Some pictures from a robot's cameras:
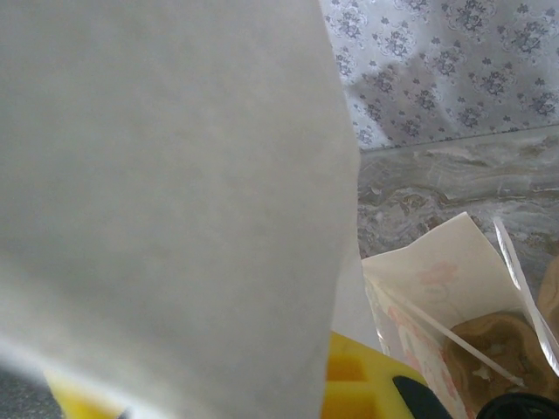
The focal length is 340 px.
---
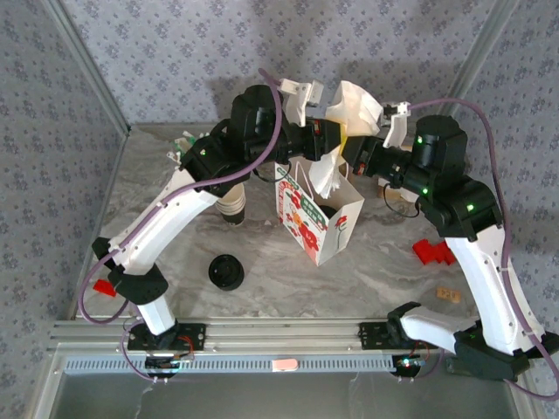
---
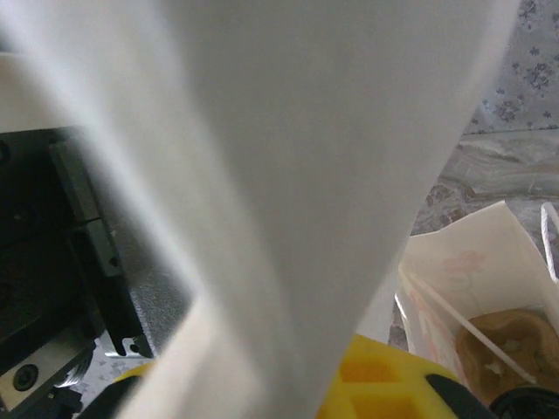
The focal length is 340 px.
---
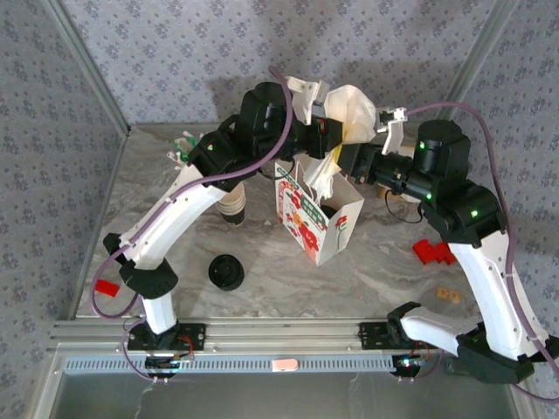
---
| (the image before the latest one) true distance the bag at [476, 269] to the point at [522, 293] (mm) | 85 |
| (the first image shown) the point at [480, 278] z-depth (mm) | 346 |
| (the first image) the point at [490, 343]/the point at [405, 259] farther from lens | point at [490, 343] |
